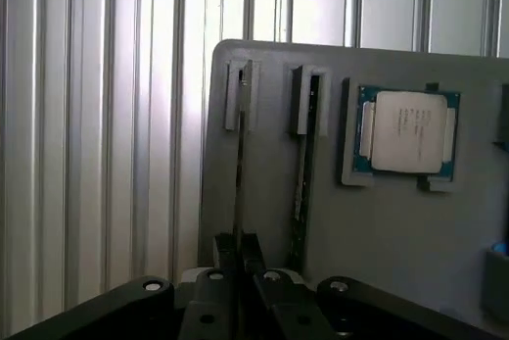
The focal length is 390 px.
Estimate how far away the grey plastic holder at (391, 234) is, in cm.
21.9
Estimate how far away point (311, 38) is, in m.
0.219
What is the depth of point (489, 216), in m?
0.214
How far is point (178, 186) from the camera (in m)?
0.224
